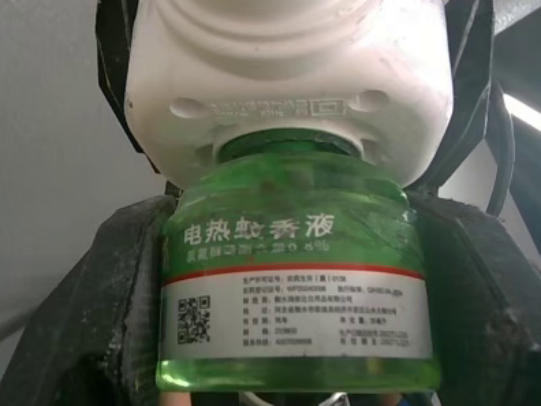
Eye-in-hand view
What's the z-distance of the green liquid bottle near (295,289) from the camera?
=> 70 mm.
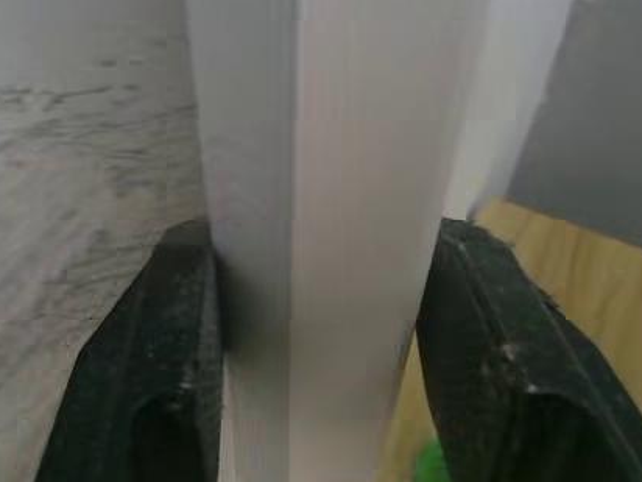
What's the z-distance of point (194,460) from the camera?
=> 66 mm.
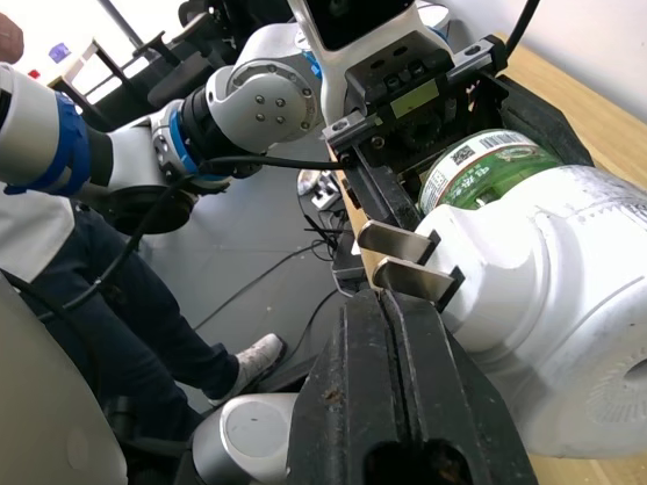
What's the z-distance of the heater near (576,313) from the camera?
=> 78 mm.
